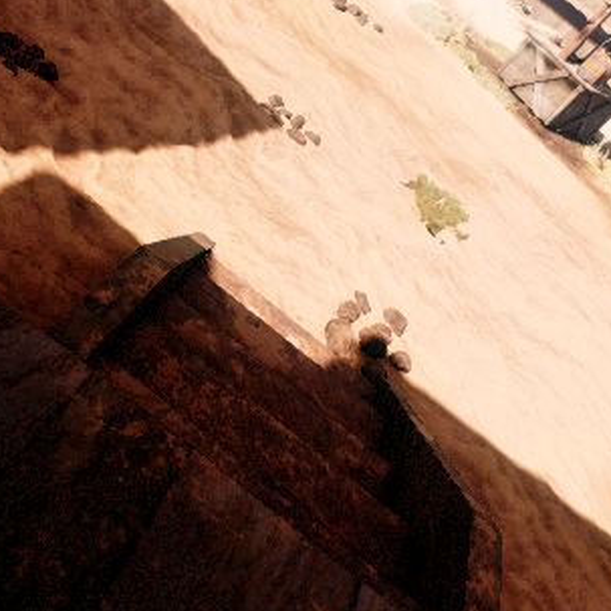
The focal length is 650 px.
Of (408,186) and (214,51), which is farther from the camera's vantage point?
(408,186)

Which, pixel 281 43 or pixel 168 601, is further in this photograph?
pixel 281 43

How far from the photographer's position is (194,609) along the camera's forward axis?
1.17m

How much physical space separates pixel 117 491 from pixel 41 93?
2651mm

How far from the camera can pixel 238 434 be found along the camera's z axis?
1891 mm

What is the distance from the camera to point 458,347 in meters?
4.07

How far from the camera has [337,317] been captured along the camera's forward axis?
351 centimetres

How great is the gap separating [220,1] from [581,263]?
13.7 feet

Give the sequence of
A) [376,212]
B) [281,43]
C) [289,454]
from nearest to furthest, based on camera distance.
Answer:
[289,454]
[376,212]
[281,43]

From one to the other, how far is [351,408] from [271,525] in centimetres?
145

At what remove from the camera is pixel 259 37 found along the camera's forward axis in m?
5.38

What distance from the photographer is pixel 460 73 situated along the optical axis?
336 inches

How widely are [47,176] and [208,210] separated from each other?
35.0 inches

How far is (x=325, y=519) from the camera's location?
1901mm

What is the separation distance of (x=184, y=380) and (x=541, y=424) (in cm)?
276

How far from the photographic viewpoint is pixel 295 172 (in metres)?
4.24

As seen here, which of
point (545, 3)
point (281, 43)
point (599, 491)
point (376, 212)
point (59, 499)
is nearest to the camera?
point (59, 499)

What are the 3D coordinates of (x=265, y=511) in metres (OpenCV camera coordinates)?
(-0.09, 0.40, 1.37)

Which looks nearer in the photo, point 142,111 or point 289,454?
point 289,454

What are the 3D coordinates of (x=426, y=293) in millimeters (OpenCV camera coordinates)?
(760, -106, 4218)

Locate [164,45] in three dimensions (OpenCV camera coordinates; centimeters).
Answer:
(-101, -187, 434)

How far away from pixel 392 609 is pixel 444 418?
2.20 m

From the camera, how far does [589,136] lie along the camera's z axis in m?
10.4
